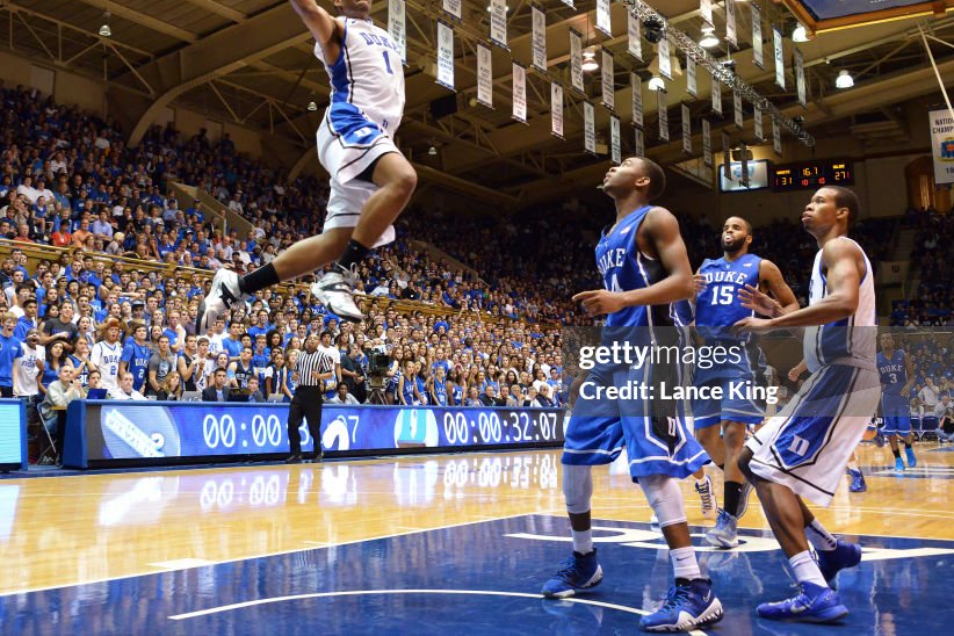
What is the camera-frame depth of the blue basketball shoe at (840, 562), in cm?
440.6
